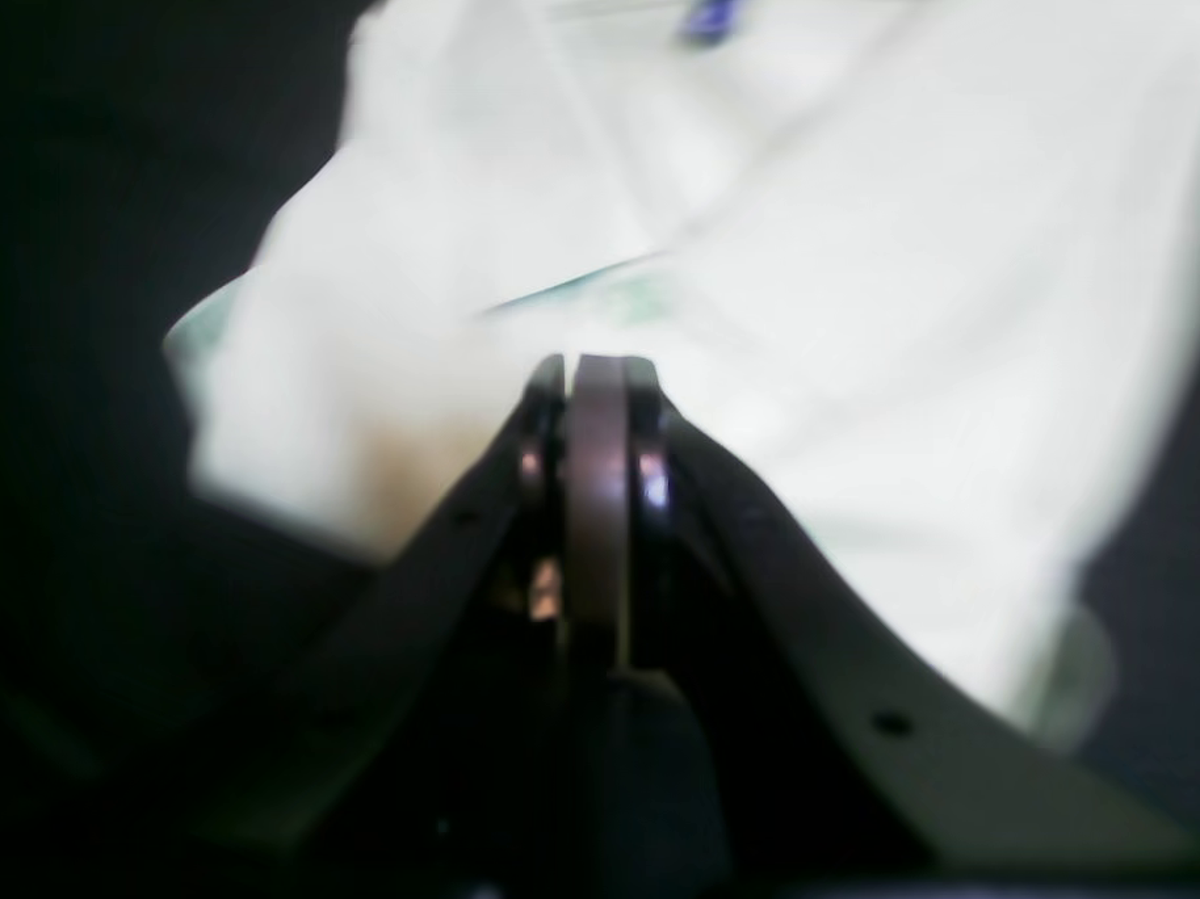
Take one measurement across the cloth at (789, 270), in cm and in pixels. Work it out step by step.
Physical size ≈ 25.4 cm
Edge pixels: (335, 155), (1188, 372)
Apparent size = √((1188 − 335)² + (372 − 155)²) = 880 px
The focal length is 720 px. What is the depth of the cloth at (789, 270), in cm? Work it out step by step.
Distance = focal length × physical size / apparent size = 720 × 25.4 / 880 = 20.8 cm
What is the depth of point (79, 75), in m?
0.305
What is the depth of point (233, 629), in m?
0.239
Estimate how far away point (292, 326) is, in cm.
24.2
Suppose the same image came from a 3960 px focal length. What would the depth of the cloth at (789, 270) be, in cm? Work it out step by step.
Distance = focal length × physical size / apparent size = 3960 × 25.4 / 880 = 114.3 cm
